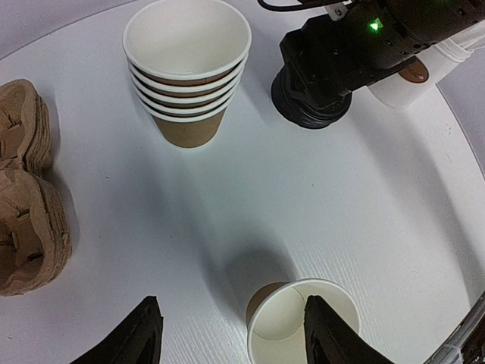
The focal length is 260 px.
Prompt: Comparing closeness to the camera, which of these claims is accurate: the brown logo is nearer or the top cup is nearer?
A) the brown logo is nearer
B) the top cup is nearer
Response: B

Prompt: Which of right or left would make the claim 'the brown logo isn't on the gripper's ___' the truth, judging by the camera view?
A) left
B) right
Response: A

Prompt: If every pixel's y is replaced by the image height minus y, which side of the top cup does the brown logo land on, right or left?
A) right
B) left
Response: A

